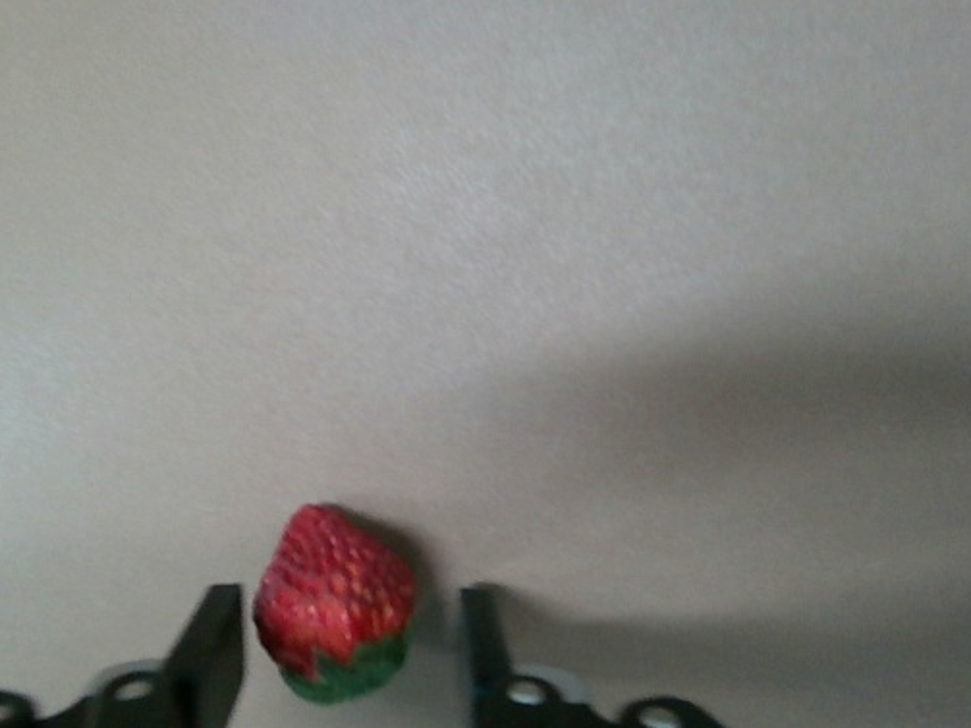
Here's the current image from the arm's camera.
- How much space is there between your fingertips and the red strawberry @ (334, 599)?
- About 20 millimeters.
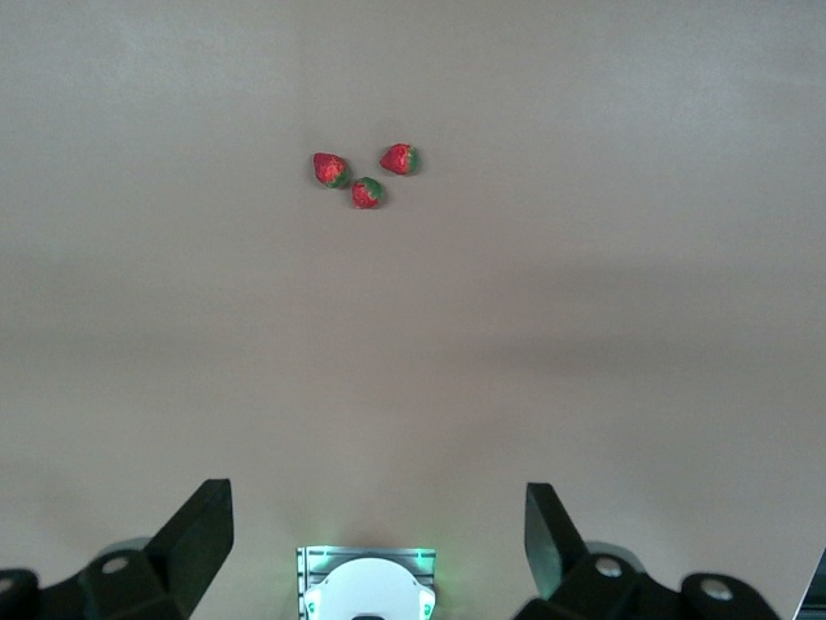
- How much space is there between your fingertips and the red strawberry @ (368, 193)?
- About 407 millimeters.
